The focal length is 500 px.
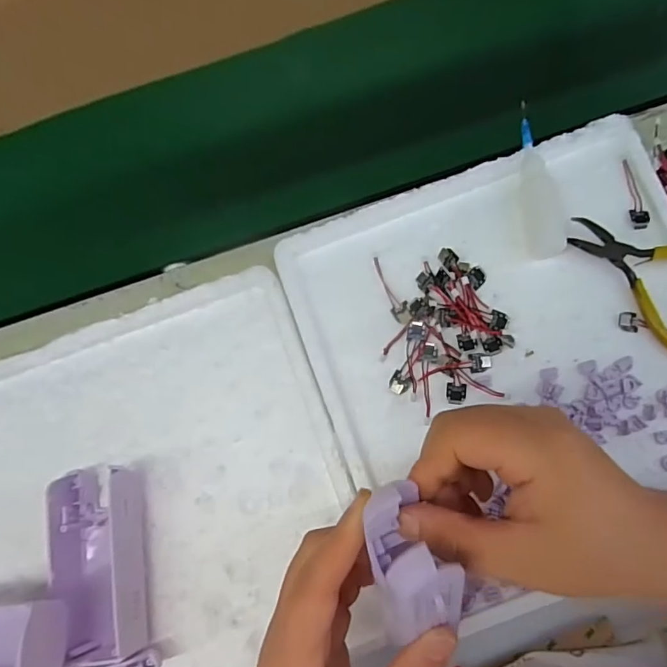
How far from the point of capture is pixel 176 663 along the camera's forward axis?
31.0 centimetres

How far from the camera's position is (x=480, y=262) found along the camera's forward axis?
331 mm

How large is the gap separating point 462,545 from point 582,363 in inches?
6.76

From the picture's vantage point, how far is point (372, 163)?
42.0 centimetres

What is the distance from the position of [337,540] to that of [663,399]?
0.222 m

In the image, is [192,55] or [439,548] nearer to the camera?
[439,548]

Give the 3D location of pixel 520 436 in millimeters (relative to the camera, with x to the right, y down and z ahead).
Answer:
(72, 39, 178)

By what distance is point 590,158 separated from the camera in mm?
327

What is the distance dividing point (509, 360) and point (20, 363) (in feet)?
1.037

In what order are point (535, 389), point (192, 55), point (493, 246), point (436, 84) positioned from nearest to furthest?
1. point (192, 55)
2. point (535, 389)
3. point (493, 246)
4. point (436, 84)

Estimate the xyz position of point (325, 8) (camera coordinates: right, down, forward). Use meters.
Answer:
(0.001, -0.136, 0.240)

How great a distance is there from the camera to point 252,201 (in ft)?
1.440

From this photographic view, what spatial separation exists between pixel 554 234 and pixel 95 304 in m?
0.319

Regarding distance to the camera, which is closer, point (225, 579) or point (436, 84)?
point (225, 579)

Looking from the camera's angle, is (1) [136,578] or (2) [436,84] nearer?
(1) [136,578]

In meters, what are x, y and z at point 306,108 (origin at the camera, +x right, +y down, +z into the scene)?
(-0.013, -0.163, 0.410)

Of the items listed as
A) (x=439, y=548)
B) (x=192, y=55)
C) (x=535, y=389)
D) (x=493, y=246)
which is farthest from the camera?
(x=493, y=246)

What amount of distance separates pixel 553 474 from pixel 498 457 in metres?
0.021

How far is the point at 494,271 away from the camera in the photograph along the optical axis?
32.8 cm

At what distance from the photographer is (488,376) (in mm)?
307

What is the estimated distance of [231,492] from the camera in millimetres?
332

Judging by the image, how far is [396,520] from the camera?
0.193 metres

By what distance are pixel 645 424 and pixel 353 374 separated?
18.7cm
